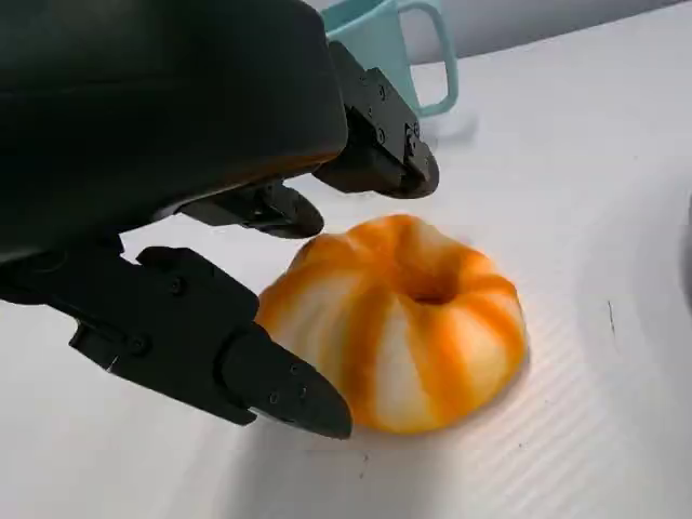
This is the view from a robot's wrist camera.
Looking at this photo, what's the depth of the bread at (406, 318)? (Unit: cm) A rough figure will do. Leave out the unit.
15

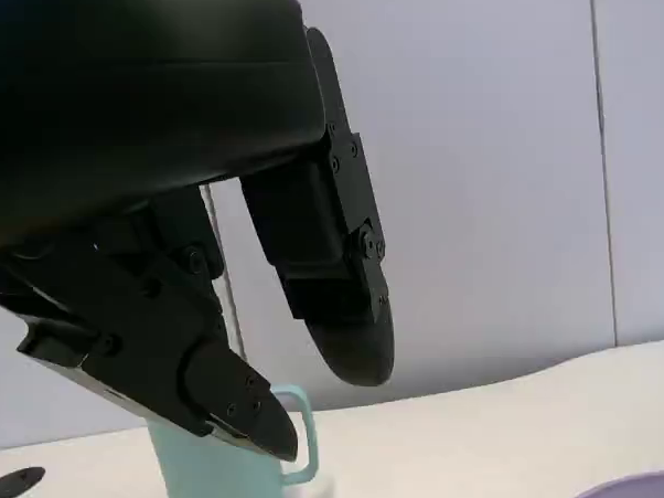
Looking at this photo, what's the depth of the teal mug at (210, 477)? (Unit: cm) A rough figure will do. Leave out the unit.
25

